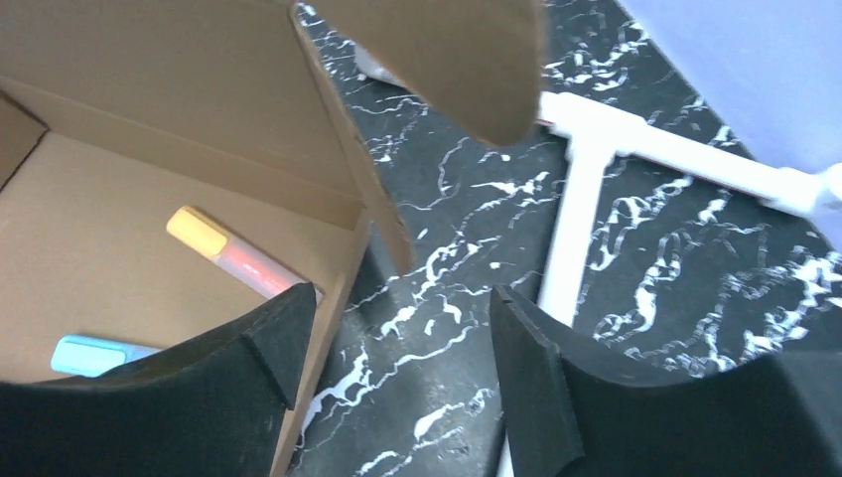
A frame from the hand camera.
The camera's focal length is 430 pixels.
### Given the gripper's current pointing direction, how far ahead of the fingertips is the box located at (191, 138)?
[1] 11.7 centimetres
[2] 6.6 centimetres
1

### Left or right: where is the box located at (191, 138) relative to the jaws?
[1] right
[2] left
2

